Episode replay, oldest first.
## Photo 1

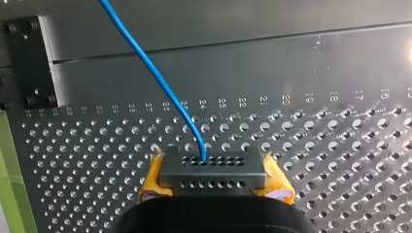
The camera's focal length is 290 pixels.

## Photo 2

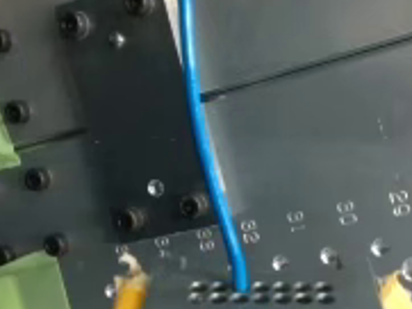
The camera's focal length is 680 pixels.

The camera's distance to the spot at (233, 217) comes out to 10.6 in.
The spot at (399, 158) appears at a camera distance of 9.5 in.
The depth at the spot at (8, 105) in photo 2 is 12.0 in.
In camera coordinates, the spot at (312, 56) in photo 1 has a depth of 10.0 in.
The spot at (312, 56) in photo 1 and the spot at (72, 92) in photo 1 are 10.0 in apart.
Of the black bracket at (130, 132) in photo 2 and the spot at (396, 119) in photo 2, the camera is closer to the spot at (396, 119) in photo 2.
